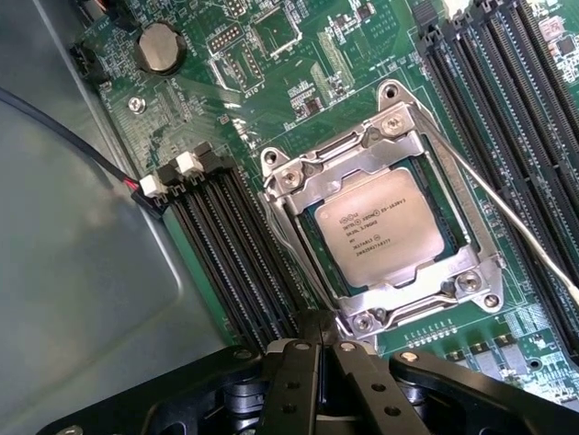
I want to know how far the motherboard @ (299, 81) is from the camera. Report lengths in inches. Estimated at 6.0 in.
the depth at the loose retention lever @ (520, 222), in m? It's 0.134 m away.
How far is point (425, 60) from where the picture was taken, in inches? 5.4 in, roughly.
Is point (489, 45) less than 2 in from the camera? no
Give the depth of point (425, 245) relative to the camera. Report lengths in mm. The depth is 143 mm.
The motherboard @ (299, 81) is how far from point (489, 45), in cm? About 7.2 cm.
